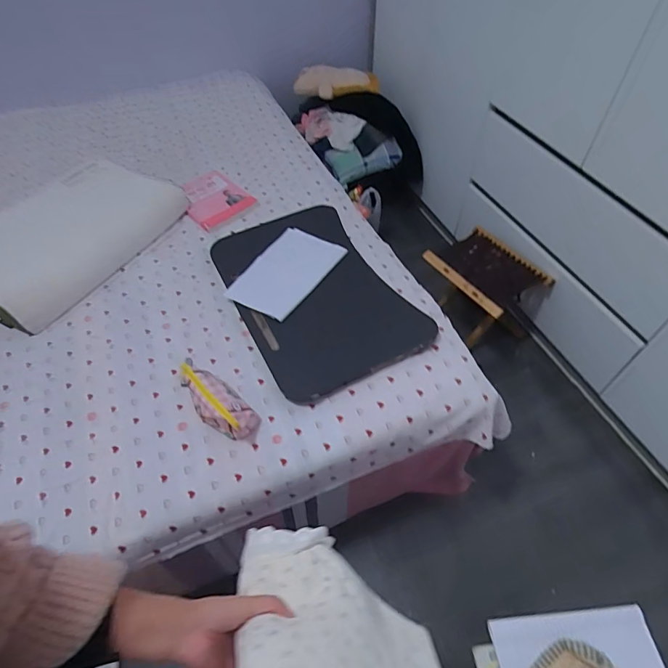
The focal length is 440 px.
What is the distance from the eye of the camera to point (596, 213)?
1454mm

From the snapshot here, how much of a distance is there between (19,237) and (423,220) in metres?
1.593

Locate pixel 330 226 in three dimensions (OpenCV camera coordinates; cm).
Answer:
(-0.9, -31.2, 127.6)

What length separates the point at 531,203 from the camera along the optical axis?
5.729 feet

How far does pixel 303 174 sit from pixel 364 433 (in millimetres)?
944

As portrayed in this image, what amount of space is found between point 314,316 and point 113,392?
0.481m

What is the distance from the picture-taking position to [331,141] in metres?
1.934

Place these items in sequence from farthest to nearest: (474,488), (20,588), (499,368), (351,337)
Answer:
(499,368), (474,488), (351,337), (20,588)

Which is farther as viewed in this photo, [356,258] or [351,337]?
[356,258]

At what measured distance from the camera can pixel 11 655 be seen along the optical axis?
353mm

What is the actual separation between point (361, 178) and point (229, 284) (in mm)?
1057

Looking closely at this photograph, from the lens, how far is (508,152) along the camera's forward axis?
1837 millimetres

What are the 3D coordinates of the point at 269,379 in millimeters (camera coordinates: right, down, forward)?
(-144, 102, 991)

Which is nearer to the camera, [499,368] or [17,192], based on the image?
[17,192]

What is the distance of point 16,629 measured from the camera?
1.167ft

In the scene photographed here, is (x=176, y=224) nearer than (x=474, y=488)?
Yes

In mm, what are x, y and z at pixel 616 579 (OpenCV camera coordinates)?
(754, 656, 1177)

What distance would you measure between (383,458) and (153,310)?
26.25 inches

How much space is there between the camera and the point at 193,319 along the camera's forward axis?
3.571 feet

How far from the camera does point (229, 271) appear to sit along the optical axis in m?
1.166

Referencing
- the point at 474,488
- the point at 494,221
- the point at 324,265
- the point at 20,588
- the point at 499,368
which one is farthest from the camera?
the point at 494,221

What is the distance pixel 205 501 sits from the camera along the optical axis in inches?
33.23

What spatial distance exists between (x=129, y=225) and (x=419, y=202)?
4.677 ft
